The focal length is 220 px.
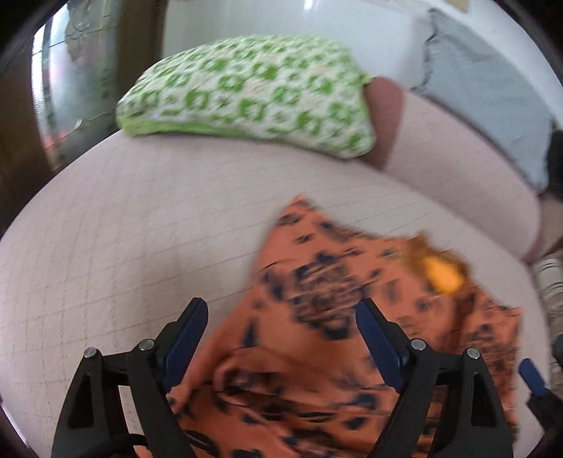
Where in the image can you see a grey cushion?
(493,102)

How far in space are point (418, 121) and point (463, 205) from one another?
242mm

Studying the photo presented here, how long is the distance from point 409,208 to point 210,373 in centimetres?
39.7

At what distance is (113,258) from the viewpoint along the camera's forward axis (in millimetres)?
174

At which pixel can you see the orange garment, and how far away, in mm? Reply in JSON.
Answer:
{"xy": [317, 352], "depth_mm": 134}

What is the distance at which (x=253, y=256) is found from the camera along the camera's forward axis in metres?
0.213

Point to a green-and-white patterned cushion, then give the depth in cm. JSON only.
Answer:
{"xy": [246, 95], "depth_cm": 29.2}

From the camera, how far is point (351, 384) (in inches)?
4.82

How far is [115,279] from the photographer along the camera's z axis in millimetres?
161

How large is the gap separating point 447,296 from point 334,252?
0.513 feet

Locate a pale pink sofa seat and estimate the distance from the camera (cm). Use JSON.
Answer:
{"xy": [123, 226], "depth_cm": 20.2}

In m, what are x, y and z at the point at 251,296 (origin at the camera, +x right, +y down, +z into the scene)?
(-0.021, 0.039, 0.151)

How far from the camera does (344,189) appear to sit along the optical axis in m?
0.332

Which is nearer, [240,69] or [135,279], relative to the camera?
[135,279]

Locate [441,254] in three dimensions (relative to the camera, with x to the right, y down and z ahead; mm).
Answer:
(226, 17, 242)

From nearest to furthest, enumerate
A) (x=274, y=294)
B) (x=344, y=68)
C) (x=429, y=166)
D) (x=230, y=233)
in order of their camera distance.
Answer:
(x=274, y=294) → (x=230, y=233) → (x=344, y=68) → (x=429, y=166)

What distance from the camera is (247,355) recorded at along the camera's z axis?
0.119 metres

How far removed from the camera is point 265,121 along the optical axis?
0.319 meters

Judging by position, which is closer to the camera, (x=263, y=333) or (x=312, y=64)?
(x=263, y=333)

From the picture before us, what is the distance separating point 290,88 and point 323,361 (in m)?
0.373

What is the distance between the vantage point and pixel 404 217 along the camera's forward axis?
1.053ft
